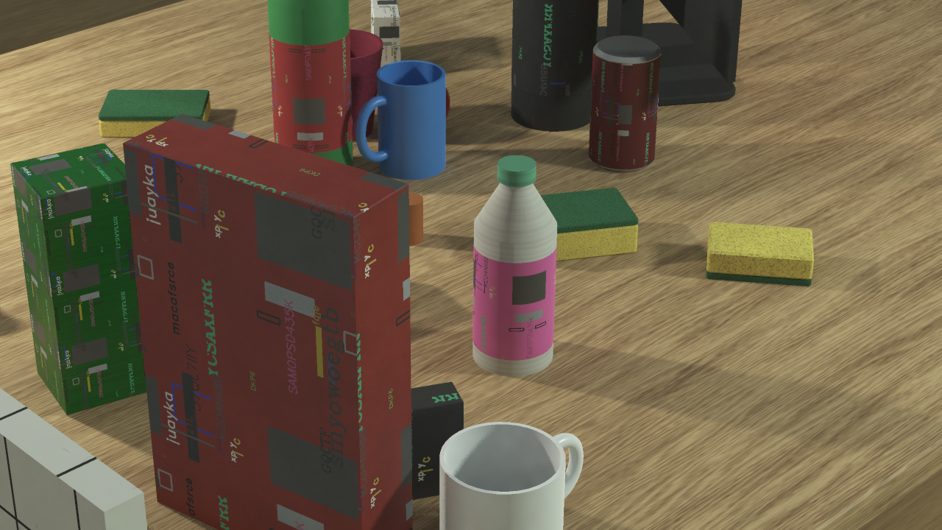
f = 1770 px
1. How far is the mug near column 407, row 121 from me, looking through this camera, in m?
1.71 m
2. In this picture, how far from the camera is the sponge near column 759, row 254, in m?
1.55 m
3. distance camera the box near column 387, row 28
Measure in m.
1.94 m
